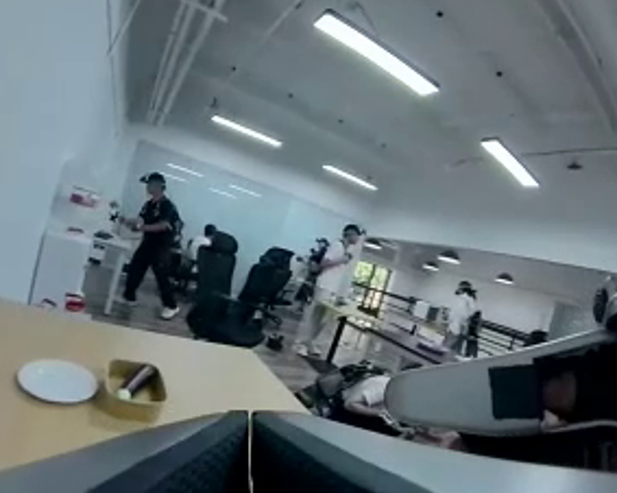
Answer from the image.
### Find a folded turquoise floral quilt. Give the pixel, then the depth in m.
No folded turquoise floral quilt in view, so I can't say.

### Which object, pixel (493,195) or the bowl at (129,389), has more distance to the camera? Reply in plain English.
Pixel (493,195), I'd say.

